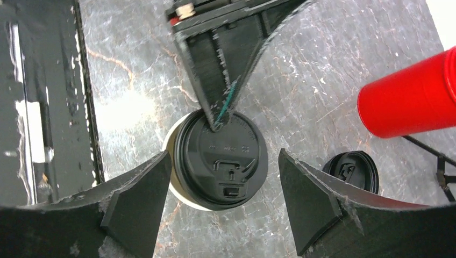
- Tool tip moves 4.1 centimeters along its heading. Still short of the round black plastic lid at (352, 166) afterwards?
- yes
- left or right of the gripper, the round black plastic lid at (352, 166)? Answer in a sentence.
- To line up with the round black plastic lid at (352, 166), the gripper must shift right.
